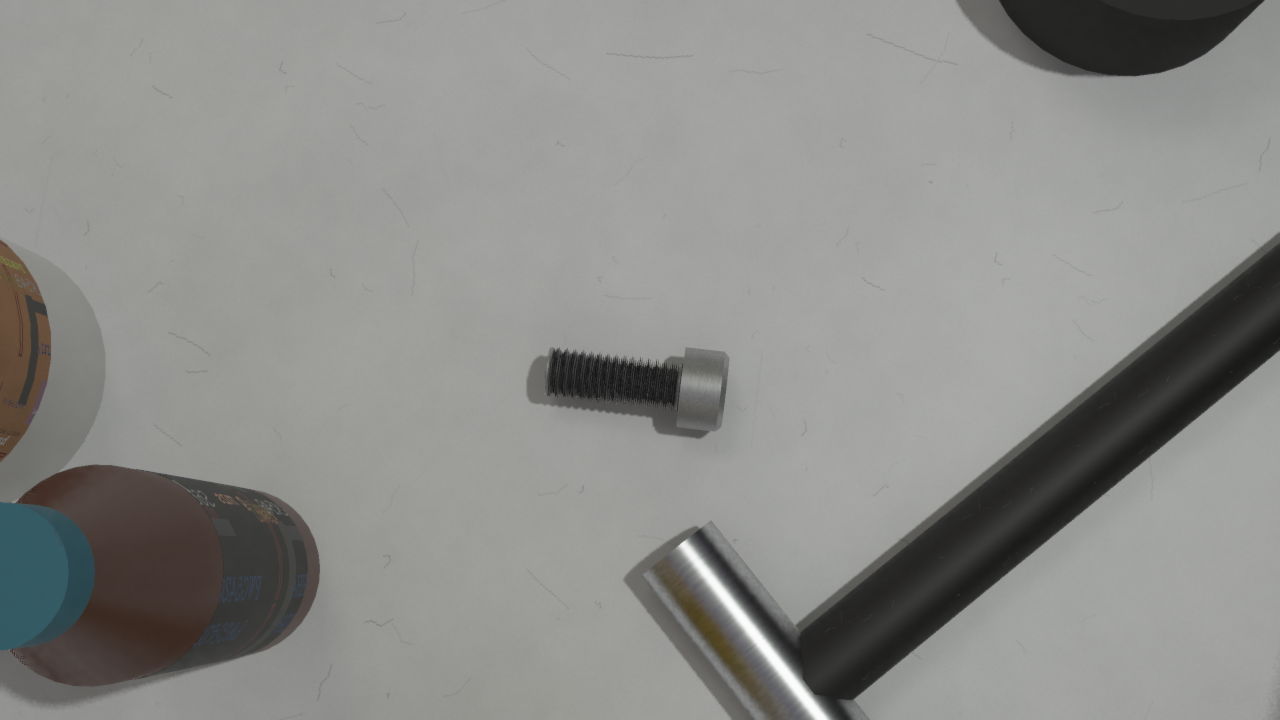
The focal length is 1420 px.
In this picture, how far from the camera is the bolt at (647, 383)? It's 43.1cm away.
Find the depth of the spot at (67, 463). 45.1cm or so.
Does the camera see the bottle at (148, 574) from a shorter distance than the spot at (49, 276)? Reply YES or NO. YES.
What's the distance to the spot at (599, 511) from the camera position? Around 44.5cm.
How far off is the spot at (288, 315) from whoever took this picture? It's roughly 45.6cm from the lens.
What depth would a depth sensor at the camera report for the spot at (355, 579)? The depth is 44.4cm.
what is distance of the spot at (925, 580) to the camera About 41.4cm.
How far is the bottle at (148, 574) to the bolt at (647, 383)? Roughly 16.4cm in a straight line.
